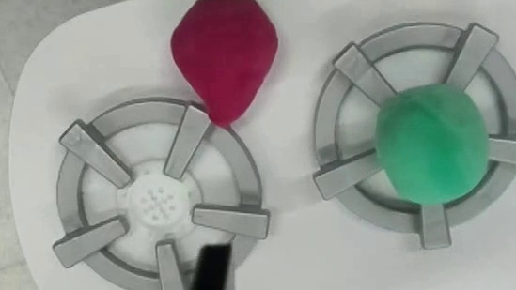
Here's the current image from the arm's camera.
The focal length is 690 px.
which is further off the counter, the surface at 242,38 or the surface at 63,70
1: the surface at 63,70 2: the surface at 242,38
2

